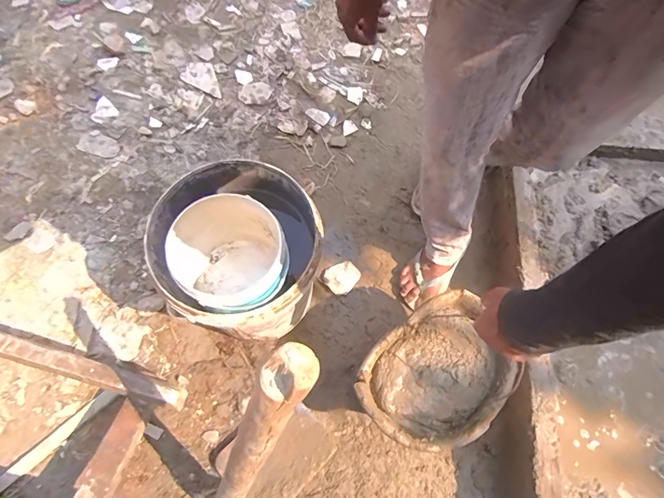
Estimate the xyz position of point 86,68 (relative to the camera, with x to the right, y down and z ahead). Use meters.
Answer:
(-0.774, -0.570, 1.282)

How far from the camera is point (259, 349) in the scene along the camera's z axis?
0.993 metres

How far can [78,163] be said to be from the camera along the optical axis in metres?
1.161

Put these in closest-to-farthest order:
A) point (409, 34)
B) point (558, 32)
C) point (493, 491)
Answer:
point (558, 32), point (493, 491), point (409, 34)

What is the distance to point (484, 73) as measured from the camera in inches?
21.87

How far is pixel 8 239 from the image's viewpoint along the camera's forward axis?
1.088m

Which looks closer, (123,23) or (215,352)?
(215,352)

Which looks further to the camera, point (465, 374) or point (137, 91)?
point (137, 91)

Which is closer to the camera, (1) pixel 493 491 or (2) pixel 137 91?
(1) pixel 493 491

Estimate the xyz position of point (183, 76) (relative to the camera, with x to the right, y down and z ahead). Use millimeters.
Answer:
(-472, -549, 1291)

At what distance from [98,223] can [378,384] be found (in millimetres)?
857

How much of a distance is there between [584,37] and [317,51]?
0.966 metres

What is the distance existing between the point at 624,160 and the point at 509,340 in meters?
0.875

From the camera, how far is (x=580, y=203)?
1035mm

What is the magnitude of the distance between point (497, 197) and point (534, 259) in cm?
21.0

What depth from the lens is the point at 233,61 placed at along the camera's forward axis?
131.7cm

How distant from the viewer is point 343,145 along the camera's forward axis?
123.2 cm

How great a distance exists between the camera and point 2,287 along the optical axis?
1.034 m

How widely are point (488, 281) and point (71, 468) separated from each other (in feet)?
3.427

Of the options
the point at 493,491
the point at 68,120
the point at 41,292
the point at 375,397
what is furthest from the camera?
the point at 68,120

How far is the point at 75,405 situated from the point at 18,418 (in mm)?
130

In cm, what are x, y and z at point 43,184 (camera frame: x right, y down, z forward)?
(-80.8, -18.0, 113.9)

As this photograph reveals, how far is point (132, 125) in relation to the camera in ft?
3.987
